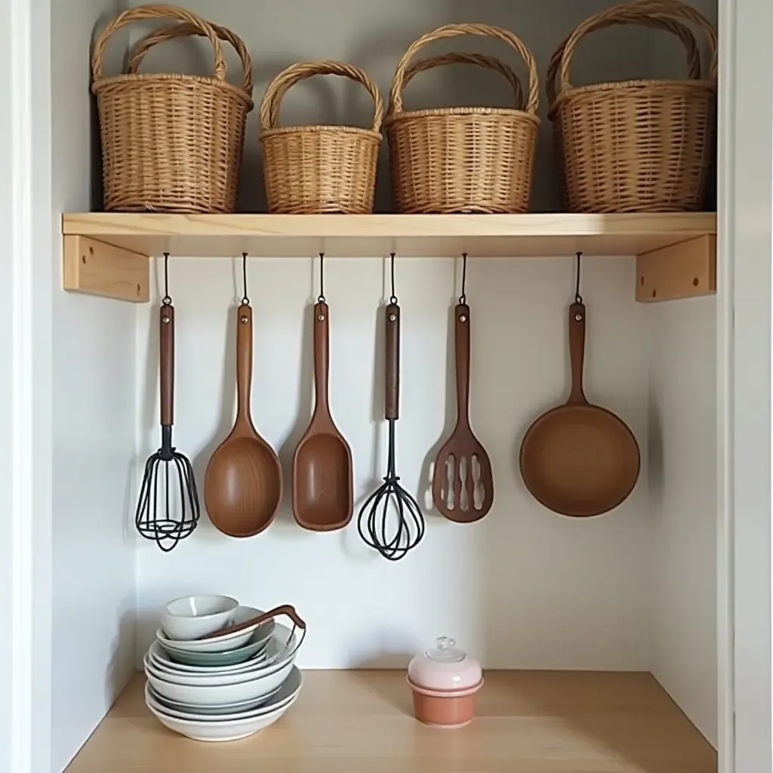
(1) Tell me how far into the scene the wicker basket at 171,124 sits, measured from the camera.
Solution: 1.74 metres
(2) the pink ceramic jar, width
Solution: 0.09 metres
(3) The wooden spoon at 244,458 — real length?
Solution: 0.31 metres
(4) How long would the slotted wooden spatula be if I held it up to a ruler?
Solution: 0.29 metres
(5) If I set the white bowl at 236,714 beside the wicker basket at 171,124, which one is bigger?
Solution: The wicker basket
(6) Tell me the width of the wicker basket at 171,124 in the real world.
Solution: 0.16 metres
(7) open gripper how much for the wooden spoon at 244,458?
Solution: 0.09 metres
